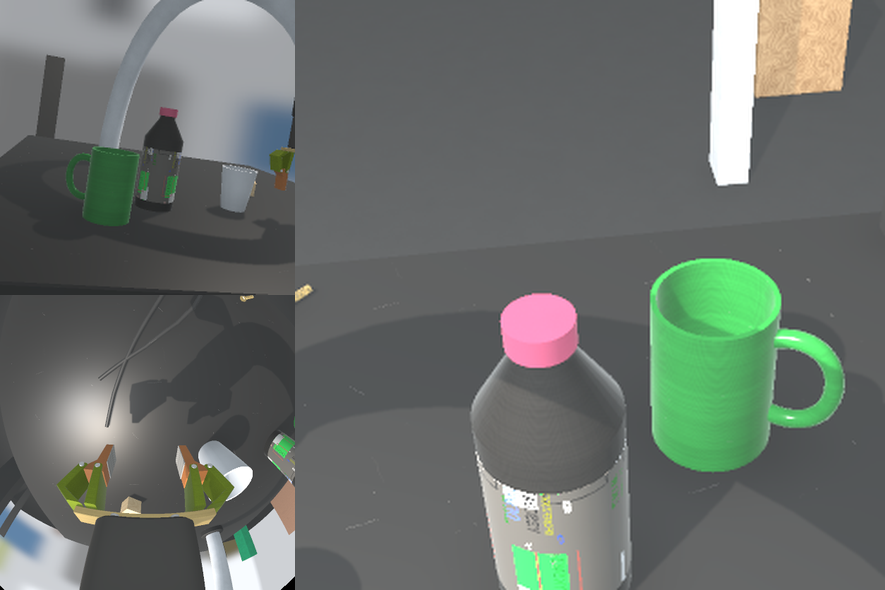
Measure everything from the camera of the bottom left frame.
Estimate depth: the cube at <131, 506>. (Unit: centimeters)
From where the picture was taken, the cube at <131, 506> is about 24.4 cm away.

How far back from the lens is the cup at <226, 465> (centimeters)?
Relative to the camera, the cup at <226, 465> sits at a depth of 13.1 cm.

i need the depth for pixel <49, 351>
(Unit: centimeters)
The camera depth at pixel <49, 351> is 12.0 cm.

